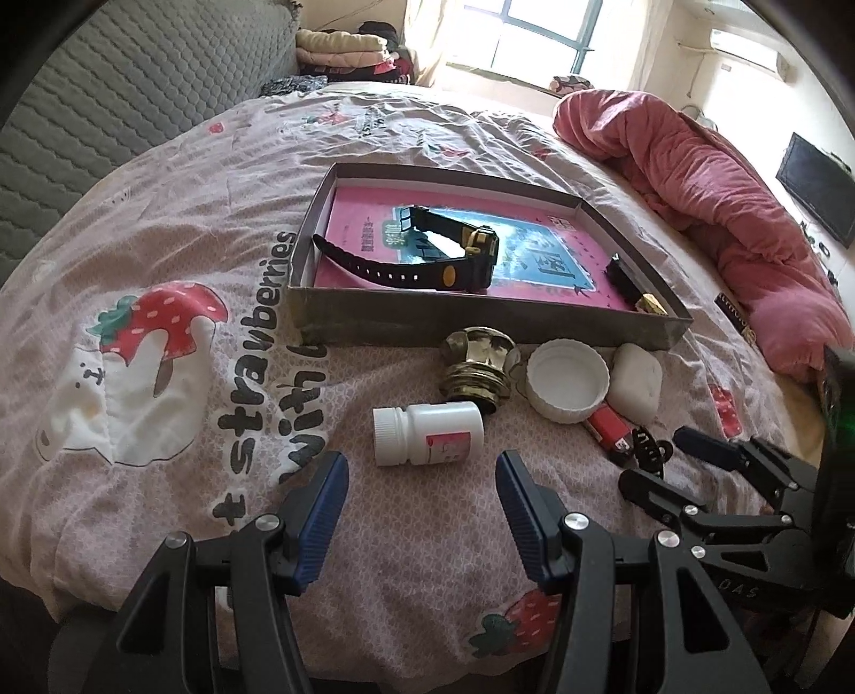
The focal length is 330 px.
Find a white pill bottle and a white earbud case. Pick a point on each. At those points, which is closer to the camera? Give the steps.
White pill bottle: pixel (428, 433), depth ≈ 13.3 cm
White earbud case: pixel (635, 387), depth ≈ 18.8 cm
Depths: 13.3 < 18.8
Answer: white pill bottle
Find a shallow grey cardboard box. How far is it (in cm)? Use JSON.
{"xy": [481, 318], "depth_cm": 17.6}
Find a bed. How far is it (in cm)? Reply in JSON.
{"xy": [161, 225], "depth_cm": 19.8}
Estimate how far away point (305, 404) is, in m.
0.139
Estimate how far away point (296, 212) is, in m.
0.260
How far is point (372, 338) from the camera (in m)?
0.179
